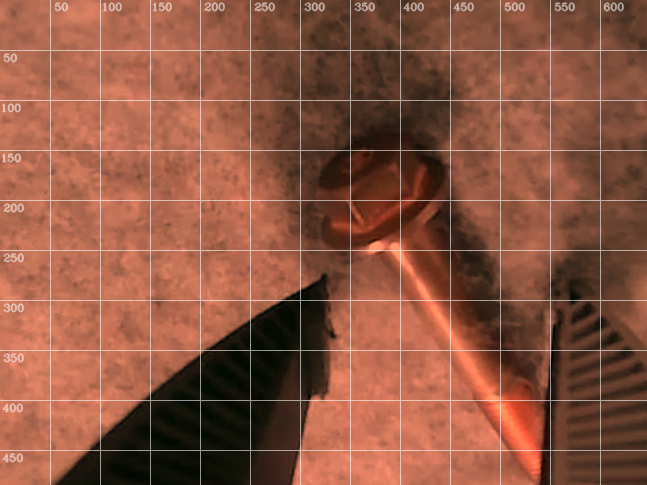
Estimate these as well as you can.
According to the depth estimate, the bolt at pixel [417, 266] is 11.0 cm from the camera.
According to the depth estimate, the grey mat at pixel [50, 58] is 10.7 cm from the camera.
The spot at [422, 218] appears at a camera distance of 10.2 cm.
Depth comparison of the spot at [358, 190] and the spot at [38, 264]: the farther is the spot at [38, 264].
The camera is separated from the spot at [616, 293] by 11.2 cm.
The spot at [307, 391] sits 12.2 cm from the camera.
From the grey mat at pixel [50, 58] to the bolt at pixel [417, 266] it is 6.3 cm.
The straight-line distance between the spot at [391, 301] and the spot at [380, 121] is 3.3 cm.
